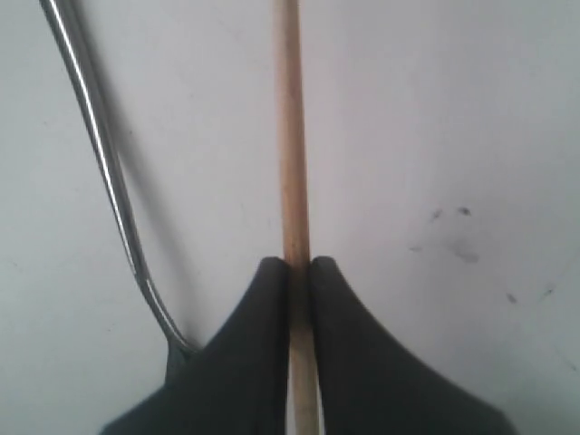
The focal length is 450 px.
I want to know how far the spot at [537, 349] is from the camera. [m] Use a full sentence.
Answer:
The spot at [537, 349] has a depth from the camera of 0.144 m.
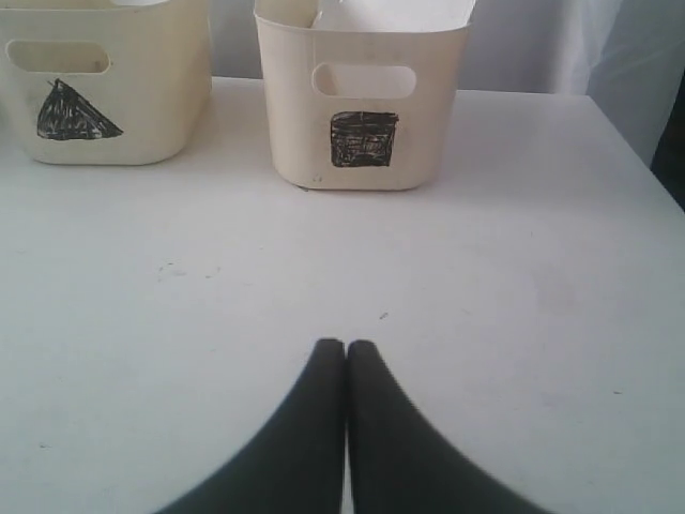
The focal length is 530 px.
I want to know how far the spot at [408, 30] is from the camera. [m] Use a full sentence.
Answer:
The spot at [408, 30] has a depth from the camera of 0.556 m.
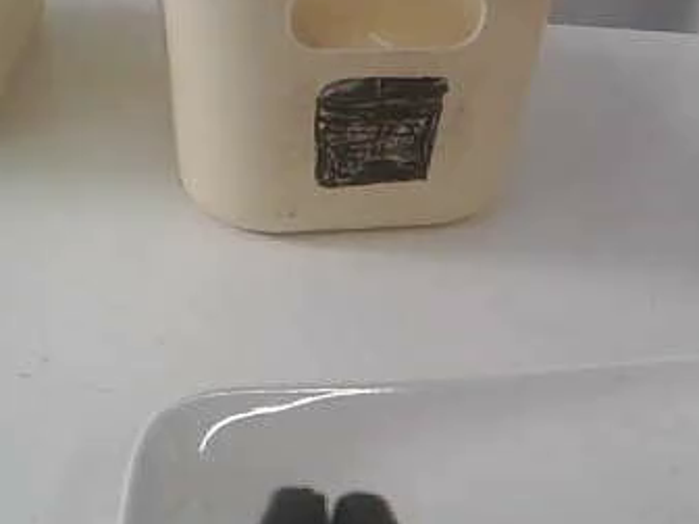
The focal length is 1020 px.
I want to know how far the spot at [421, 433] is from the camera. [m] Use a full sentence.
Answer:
The spot at [421, 433] has a depth from the camera of 0.373 m.
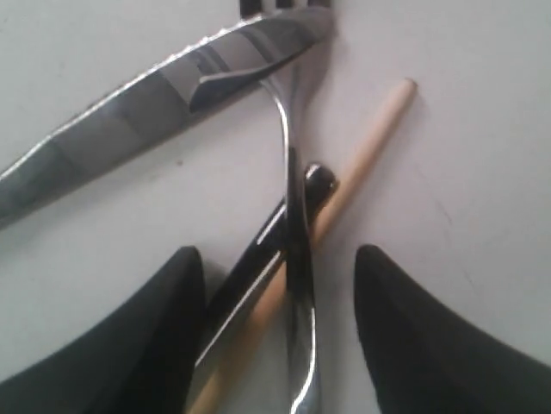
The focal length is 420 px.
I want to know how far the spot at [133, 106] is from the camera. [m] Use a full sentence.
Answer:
The spot at [133, 106] has a depth from the camera of 0.114 m.
